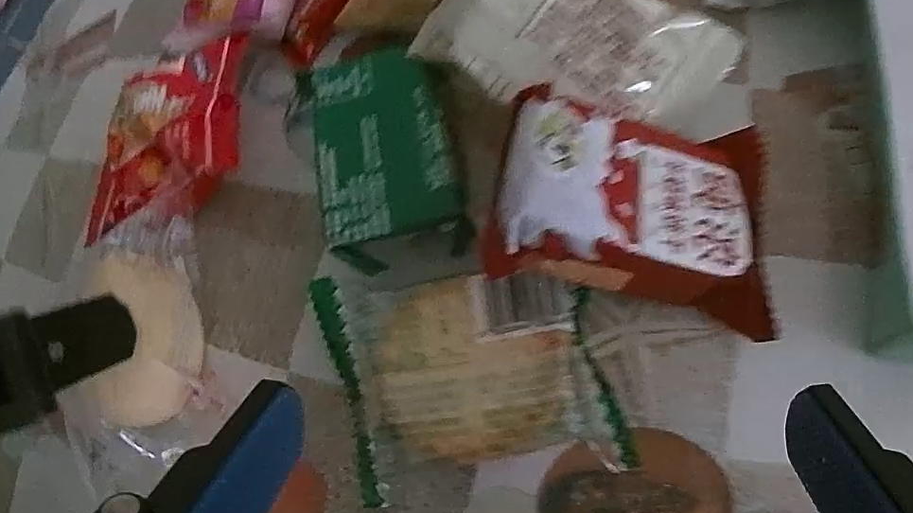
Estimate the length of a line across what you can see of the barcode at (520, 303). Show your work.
Physical size ≈ 2.4 cm
Opposite edges: (478, 308), (571, 299)
Size in pixels = √((571 - 478)² + (308 - 299)²) = 93 px
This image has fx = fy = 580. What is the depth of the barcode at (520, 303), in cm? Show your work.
Distance = focal length × physical size / size in pixels = 580 × 2.4 / 93 = 15.0 cm
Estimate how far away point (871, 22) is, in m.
0.165
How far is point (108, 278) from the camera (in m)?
0.157
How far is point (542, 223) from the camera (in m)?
0.132
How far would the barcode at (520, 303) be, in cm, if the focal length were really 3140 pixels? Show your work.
Distance = focal length × physical size / size in pixels = 3140 × 2.4 / 93 = 81.0 cm
